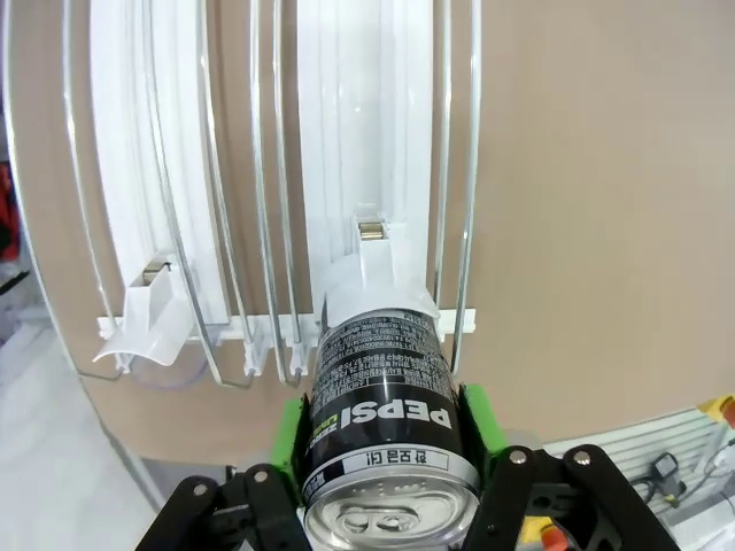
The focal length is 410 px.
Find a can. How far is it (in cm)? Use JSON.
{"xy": [392, 482], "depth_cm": 10.2}
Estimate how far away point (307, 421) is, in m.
0.138
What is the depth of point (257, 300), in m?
0.238
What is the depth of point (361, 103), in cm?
18.7
